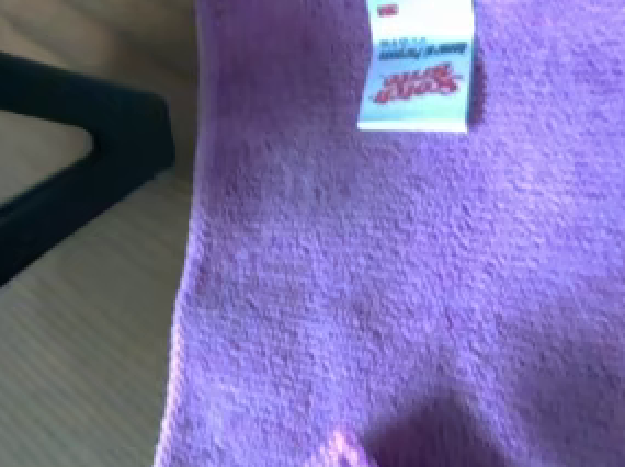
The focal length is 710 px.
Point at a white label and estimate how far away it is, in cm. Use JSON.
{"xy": [415, 29], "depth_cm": 13.8}
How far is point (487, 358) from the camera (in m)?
0.124
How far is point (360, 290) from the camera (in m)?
0.140
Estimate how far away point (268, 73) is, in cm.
15.8
